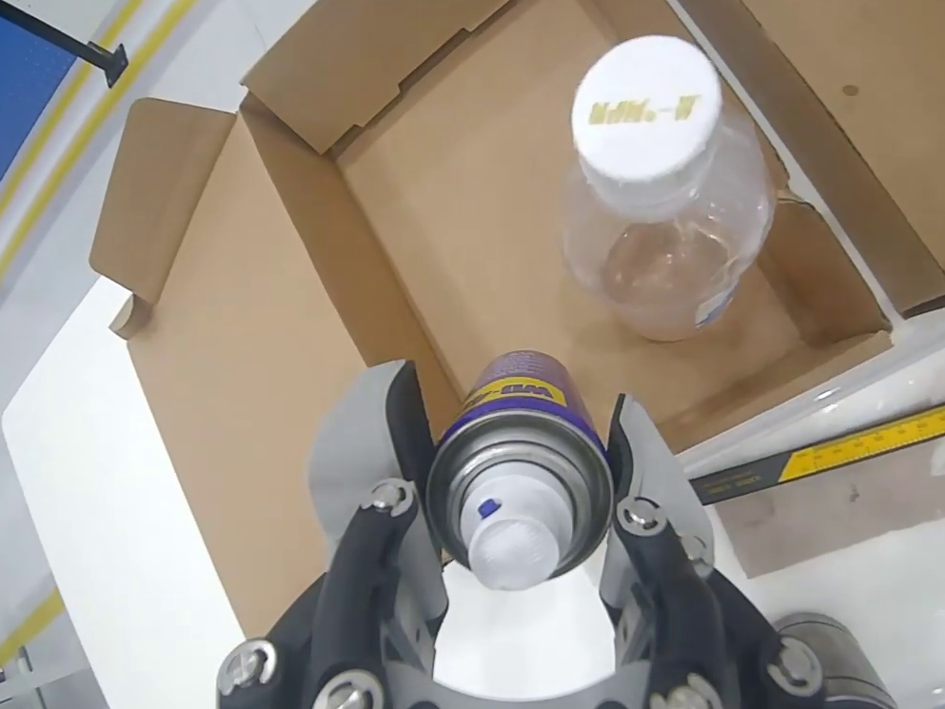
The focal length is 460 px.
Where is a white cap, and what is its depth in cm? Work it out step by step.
Location: (515, 522)
Endpoints: (516, 462), (516, 589)
Size in the image = 589 - 462 = 127 px
Real size ≈ 2.7 cm
Depth = focal length × real size / size in the image = 460 × 2.7 / 127 = 9.8 cm
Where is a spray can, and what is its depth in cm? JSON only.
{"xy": [520, 477], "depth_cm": 10.0}
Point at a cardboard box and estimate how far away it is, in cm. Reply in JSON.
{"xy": [934, 45], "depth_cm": 21.0}
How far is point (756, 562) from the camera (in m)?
0.249
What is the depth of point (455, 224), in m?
0.299
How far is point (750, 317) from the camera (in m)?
0.243
